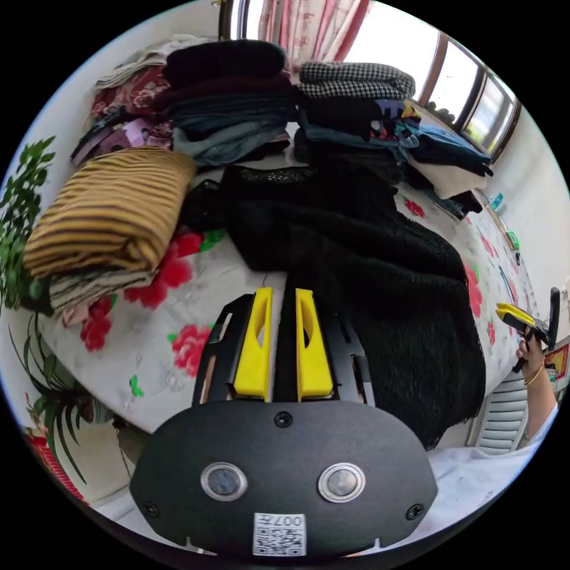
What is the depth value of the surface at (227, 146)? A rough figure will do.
I'd estimate 17 inches.
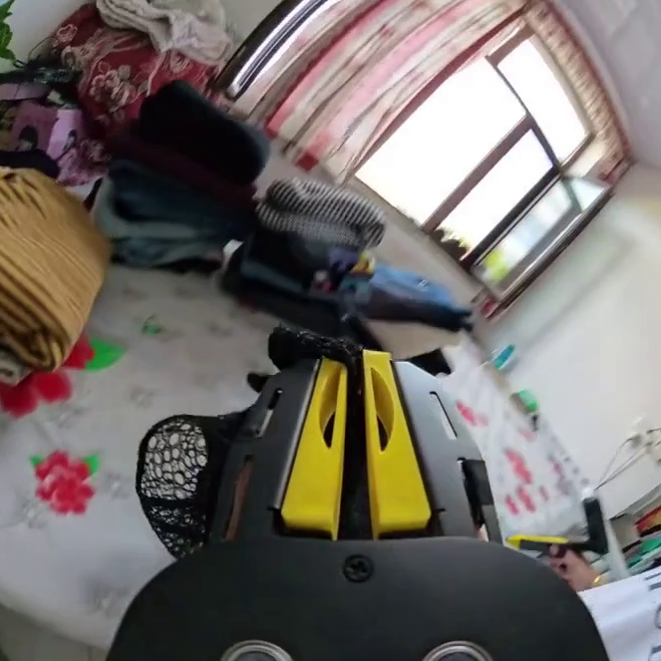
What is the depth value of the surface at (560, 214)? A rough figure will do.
I'd estimate 92 inches.
